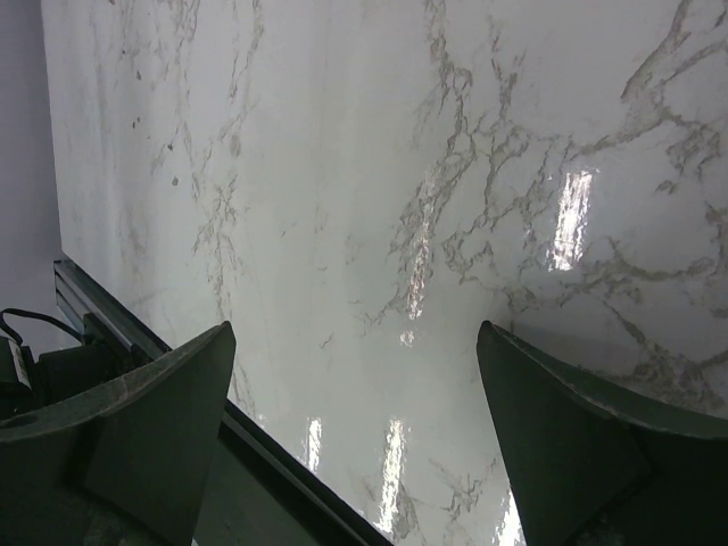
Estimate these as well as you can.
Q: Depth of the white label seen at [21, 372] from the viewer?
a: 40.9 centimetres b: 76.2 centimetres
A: a
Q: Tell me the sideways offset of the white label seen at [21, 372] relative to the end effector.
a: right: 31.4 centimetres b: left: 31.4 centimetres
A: b
